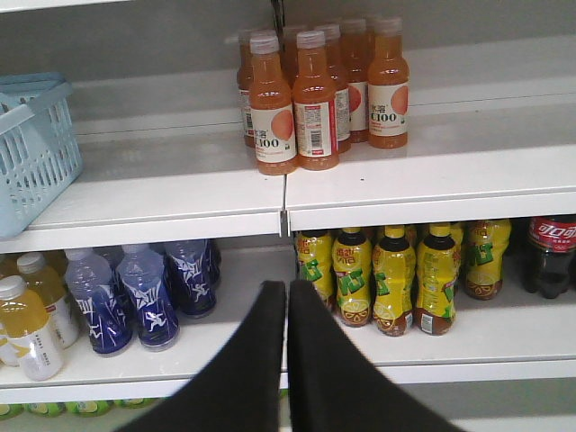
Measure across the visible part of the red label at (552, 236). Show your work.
True span ≈ 5.2 cm
Endpoints: (550, 250), (555, 221)
Span in pixels = √((555 - 550)² + (250 - 221)²) = 29 px
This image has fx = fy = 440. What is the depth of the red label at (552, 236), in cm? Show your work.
Distance from the camera = focal length · true span / span in pixels = 440 · 5.2 / 29 = 78.9 cm
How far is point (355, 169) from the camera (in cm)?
67.6
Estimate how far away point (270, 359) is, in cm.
7.9
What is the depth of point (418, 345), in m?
0.741
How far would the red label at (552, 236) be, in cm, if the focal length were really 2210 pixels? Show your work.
Distance from the camera = focal length · true span / span in pixels = 2210 · 5.2 / 29 = 396.3 cm
